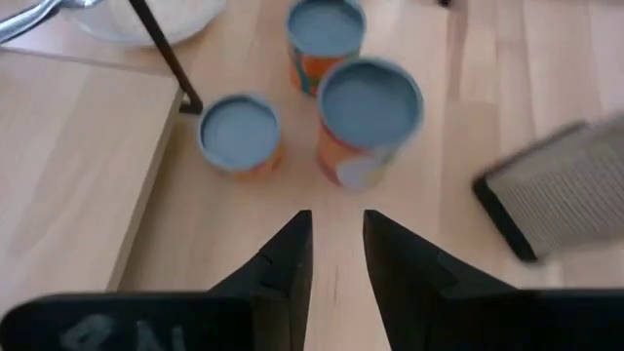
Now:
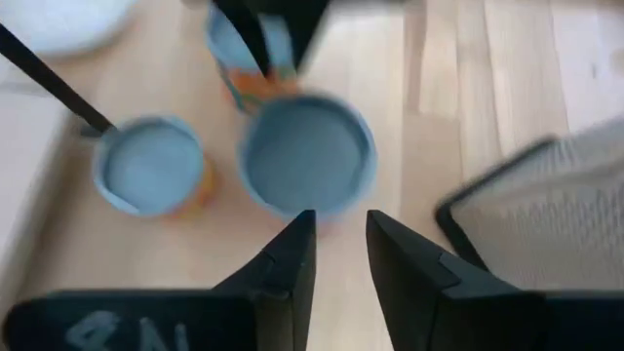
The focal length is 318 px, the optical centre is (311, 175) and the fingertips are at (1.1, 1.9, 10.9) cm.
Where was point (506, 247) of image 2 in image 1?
[537, 208]
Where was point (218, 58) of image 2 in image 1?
[297, 47]
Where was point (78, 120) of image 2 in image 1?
[183, 94]
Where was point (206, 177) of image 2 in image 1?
[279, 147]
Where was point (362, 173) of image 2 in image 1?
[409, 131]
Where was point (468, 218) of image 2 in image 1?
[502, 187]
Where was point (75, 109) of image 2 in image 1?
[182, 84]
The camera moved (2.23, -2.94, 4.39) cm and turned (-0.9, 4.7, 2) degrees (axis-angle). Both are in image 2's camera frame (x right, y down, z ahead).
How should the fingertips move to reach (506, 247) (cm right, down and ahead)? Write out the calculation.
In image 1: (537, 208)
Lens distortion: small
Without the rotation = (537, 208) rotated by (0.9, -4.7, -2) degrees = (500, 194)
Disparity in y = 194 − 247 = -53 px
Pixels from centre = 194 − 175 = 19 px
Depth = (focal length × move down − pixels from centre × move ahead) / disparity = (318 × (-2.94) − 19 × 4.39) / (-53) = (-934.92 − 83.41) / (-53) = -1018.33 / (-53) = 19.2 cm
Right of the camera ≈ 12.0 cm
Down from the camera ≈ 4.4 cm
From the fingertips = (right, down, depth) − fingertips = (12.0, 4.4, 19.2) − (1.1, 1.9, 10.9) = (10.9, 2.5, 8.3) cm
Between the fingers? no
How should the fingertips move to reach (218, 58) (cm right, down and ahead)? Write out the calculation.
In image 1: (297, 47)
Lens distortion: small
Without the rotation = (297, 47) rotated by (0.9, -4.7, -2) degrees = (266, 41)
Disparity in x = 266 − 218 = 48 px
Pixels from centre = 266 − 311 = -45 px
Depth = (focal length × move right − pixels from centre × move ahead) / disparity = (318 × 2.23 − (-45) × 4.39) / 48 = (709.14 − (-197.55)) / 48 = 906.69 / 48 = 18.9 cm
Right of the camera = (x − centre x) × depth / focal length = (218 − 311) × 18.9 / 318 = -5.5 cm
Down from the camera = (y − centre y) × depth / focal length = (58 − 175) × 18.9 / 318 = -7.0 cm
From the fingertips = (right, down, depth) − fingertips = (-5.5, -7.0, 18.9) − (1.1, 1.9, 10.9) = (-6.6, -8.9, 8.0) cm
Between the fingers? no
